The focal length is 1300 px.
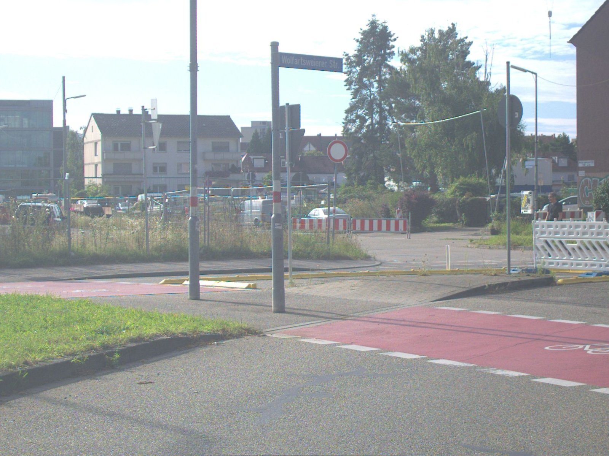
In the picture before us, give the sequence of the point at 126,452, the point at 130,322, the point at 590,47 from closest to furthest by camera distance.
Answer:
the point at 126,452 < the point at 130,322 < the point at 590,47

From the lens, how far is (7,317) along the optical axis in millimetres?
14876

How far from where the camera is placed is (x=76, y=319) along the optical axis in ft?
48.7

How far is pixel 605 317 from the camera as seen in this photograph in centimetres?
1707

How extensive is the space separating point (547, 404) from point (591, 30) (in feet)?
189

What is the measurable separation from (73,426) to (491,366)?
15.3ft

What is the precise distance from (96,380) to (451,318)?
6.92m

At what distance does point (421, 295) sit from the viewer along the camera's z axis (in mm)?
20056

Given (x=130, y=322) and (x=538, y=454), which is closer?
(x=538, y=454)

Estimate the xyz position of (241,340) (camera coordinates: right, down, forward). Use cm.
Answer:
(-68, 121, 1416)

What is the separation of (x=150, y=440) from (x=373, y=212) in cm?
6704

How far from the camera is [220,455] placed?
25.7 ft

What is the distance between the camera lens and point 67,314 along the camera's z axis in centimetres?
1568

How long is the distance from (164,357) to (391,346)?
243 cm

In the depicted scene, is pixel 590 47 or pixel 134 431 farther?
pixel 590 47

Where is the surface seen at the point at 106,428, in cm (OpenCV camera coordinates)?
(-133, 134, 877)

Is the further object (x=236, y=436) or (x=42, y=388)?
(x=42, y=388)

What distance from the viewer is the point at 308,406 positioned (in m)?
9.72

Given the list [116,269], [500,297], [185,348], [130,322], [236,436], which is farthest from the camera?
[116,269]

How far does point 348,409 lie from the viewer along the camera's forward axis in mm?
9631

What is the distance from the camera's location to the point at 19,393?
33.2 ft

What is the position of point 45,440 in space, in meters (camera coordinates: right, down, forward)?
(-1.63, 1.34, 8.21)

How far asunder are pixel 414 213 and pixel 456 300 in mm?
49381
